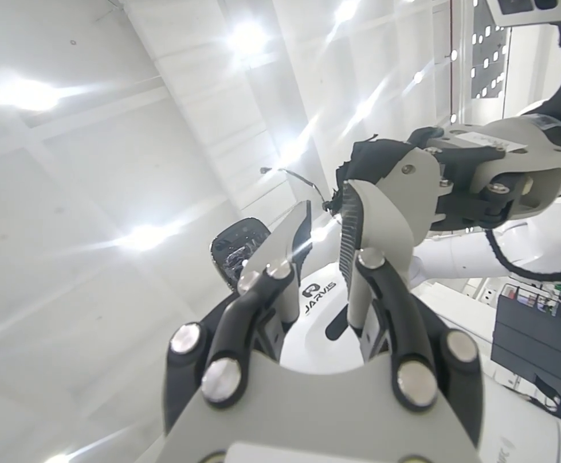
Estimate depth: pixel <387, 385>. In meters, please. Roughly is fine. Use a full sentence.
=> From the lens, pixel <387, 385> is about 0.06 m away.
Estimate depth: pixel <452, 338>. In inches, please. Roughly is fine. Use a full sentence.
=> The depth of pixel <452, 338> is 3 in.
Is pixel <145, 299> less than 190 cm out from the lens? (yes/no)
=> no
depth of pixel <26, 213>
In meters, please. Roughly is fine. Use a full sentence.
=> The camera is separated from pixel <26, 213> by 2.10 m.
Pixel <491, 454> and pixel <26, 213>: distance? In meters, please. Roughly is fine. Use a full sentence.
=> Taking depth into account, pixel <491, 454> and pixel <26, 213> are 2.71 m apart.
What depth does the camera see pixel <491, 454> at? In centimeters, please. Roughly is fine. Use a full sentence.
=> Relative to the camera, pixel <491, 454> sits at a depth of 25 cm.
